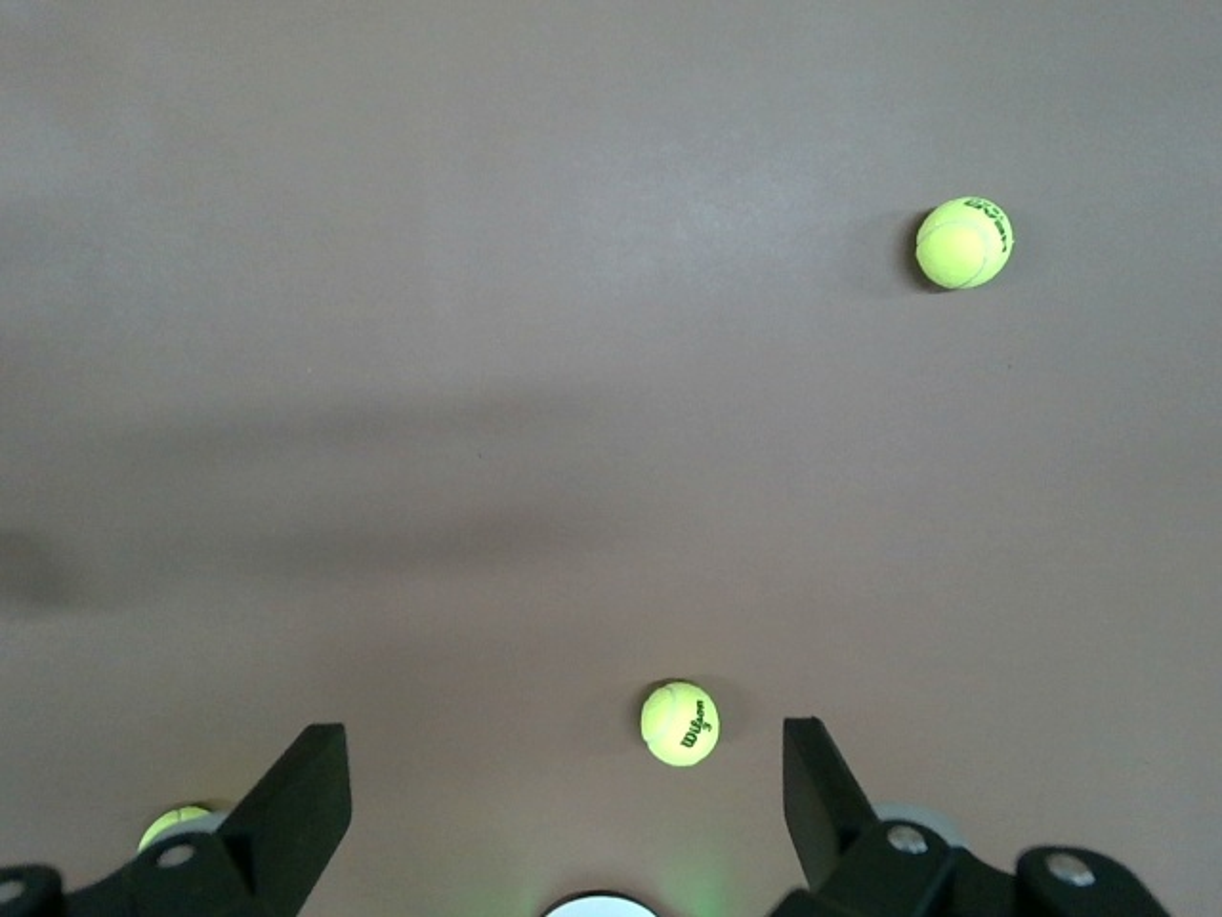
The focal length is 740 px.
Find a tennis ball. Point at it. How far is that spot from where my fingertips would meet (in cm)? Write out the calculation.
Where the fingertips would meet: at (567, 730), depth ≈ 16.4 cm
Tennis ball: at (965, 239), depth ≈ 52.5 cm
Ahead = object depth - fingertip depth = 52.5 - 16.4 = 36.1 cm
Right of the fingertips ≈ 26.0 cm
Down from the fingertips ≈ -21.8 cm
Total distance = √(ahead² + right² + down²) = √(36.1² + 26.0² + (-21.8)²) = 49.5 cm
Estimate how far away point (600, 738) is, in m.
0.673
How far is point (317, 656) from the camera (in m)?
0.649
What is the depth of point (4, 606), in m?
0.632
